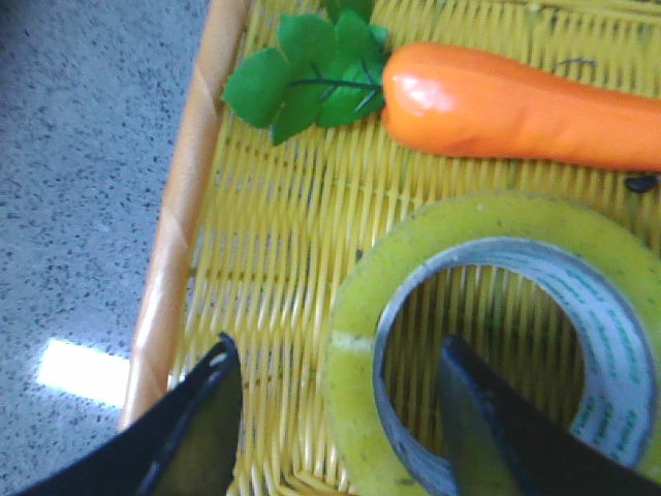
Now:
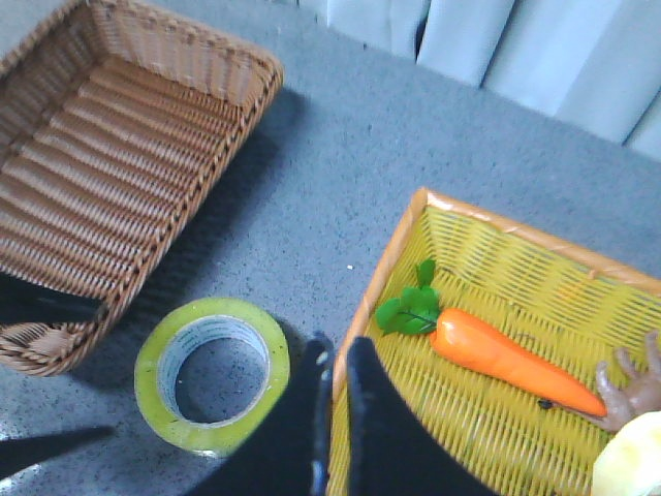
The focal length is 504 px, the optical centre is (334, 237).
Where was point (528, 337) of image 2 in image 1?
[581, 62]
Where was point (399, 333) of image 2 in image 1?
[321, 128]
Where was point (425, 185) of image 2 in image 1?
out of view
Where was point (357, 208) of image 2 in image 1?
out of view
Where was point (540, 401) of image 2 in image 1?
[627, 179]
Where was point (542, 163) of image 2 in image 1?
out of view
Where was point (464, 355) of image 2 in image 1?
[452, 132]
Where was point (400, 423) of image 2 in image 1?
on the gripper
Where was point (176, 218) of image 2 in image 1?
out of view
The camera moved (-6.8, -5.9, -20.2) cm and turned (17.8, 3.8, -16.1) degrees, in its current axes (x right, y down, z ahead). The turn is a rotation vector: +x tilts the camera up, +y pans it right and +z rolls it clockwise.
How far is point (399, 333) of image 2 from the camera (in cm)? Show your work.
In image 1: (321, 128)
Lens distortion: small
With the camera's turn undone = (321, 128) rotated by (-17.8, -3.8, 16.1) degrees = (297, 280)
Disparity in x = 297 - 399 = -102 px
Pixels from centre = 297 - 334 = -37 px
Depth = (focal length · move right - pixels from centre · move ahead) / disparity = (504 · (-6.8) - (-37) · (-20.2)) / (-102) = (-3427.2 - 747.4) / (-102) = -4174.6 / (-102) = 40.9 cm
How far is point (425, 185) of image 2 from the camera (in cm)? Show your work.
In image 1: out of view, so can't triangulate
Depth by eye ≈ 50.9 cm
